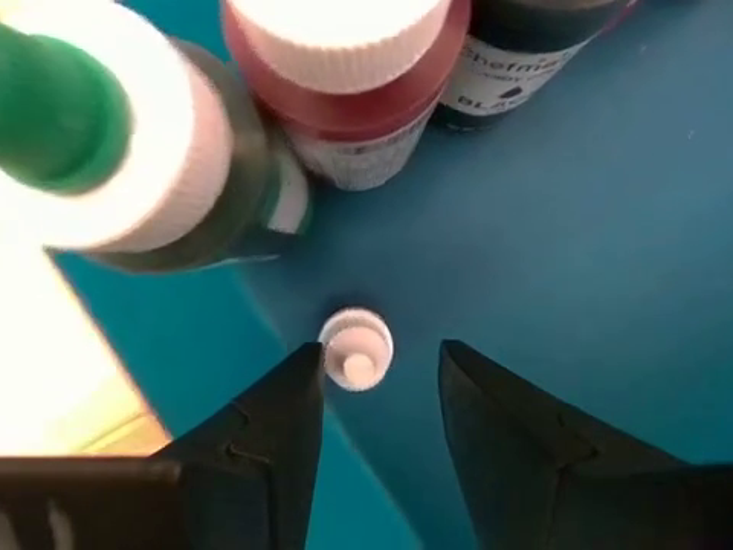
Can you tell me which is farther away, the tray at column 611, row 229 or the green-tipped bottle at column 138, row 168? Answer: The tray
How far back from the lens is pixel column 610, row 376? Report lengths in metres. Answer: 0.151 m
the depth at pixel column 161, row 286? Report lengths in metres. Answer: 0.147 m
